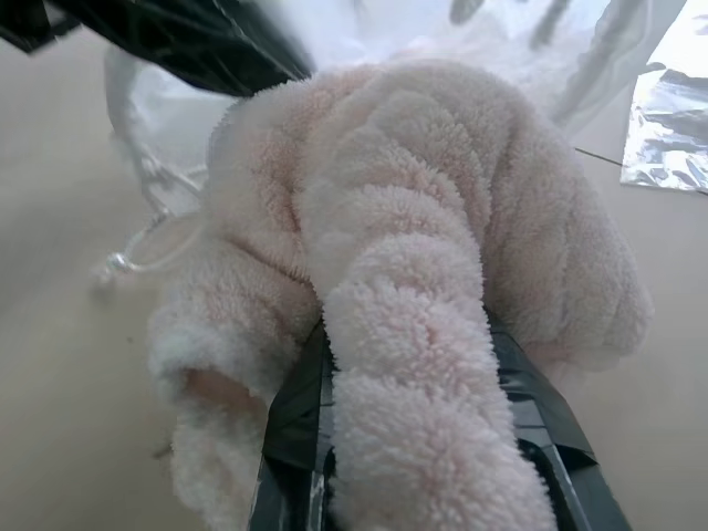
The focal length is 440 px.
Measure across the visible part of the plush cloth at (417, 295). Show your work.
Physical span ≈ 9.2 cm
Endpoints: (166, 295), (646, 295)
Span in the image = 646 − 166 = 480 px
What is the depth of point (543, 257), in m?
0.082
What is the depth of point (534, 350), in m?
0.090
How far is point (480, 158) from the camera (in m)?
0.075
